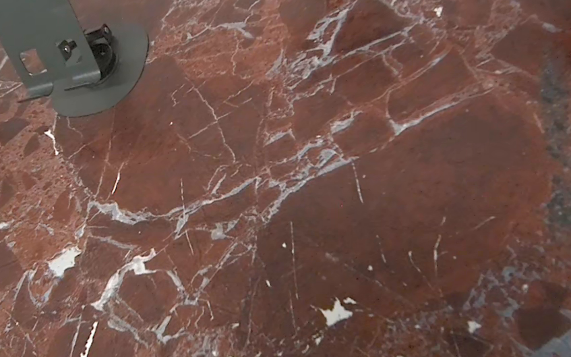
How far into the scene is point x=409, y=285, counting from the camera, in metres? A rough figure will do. 0.21 m
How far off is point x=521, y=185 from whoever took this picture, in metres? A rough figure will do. 0.21 m
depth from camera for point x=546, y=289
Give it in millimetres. 196 mm
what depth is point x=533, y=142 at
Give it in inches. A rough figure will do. 9 in
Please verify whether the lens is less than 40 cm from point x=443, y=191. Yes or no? yes
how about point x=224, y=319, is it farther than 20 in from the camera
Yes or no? no
